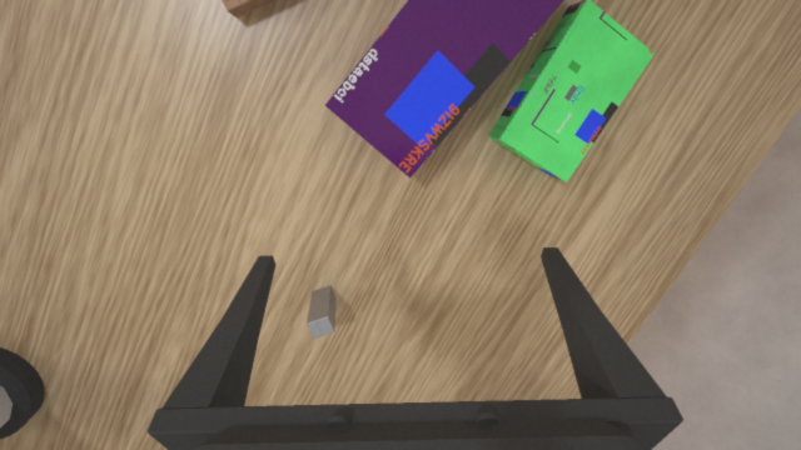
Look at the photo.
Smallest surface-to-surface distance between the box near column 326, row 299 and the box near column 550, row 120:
19.5 cm
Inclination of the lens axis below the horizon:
71°
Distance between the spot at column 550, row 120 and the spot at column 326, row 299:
23.9 cm
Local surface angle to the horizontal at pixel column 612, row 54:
0°
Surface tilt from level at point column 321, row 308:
90°
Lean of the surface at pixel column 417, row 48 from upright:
90°
